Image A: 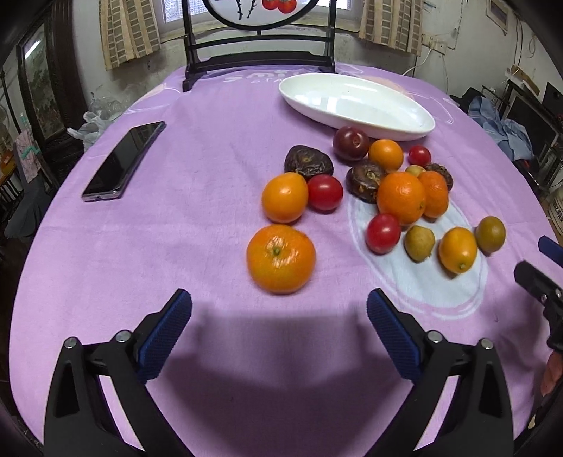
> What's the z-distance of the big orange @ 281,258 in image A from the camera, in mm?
120 mm
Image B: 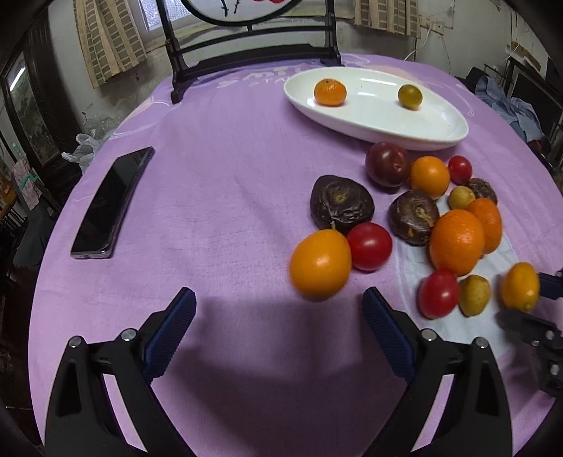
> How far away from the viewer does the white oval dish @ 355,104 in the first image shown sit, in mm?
310 mm
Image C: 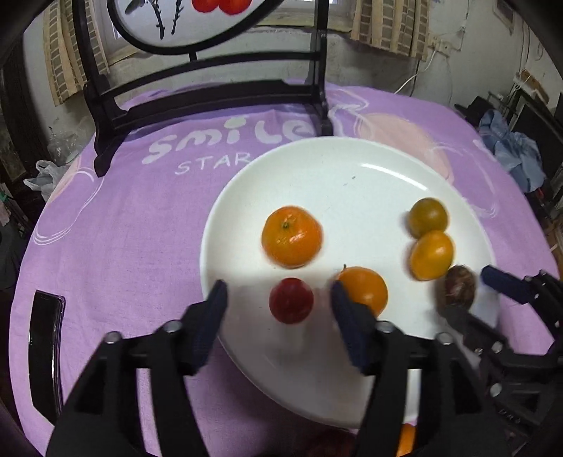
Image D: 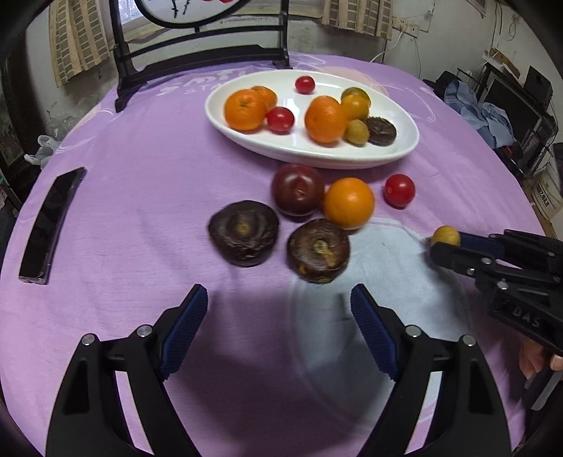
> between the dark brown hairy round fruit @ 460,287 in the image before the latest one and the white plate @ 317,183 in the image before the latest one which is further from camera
The white plate
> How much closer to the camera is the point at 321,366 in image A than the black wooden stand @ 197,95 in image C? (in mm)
147 mm
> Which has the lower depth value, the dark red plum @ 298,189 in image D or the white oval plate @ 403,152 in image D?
The dark red plum
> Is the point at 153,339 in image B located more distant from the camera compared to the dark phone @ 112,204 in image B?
No
